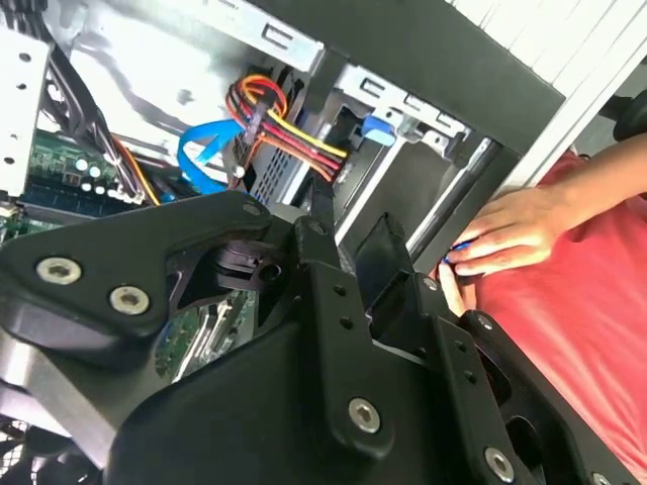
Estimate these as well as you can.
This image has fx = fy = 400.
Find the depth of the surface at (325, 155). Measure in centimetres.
20.2 cm
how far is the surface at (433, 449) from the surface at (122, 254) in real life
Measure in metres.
0.066 m
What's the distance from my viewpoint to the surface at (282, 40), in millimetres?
150 mm
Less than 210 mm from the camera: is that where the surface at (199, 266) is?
yep
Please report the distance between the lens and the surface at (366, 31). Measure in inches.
6.1 in
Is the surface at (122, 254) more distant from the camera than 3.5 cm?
yep
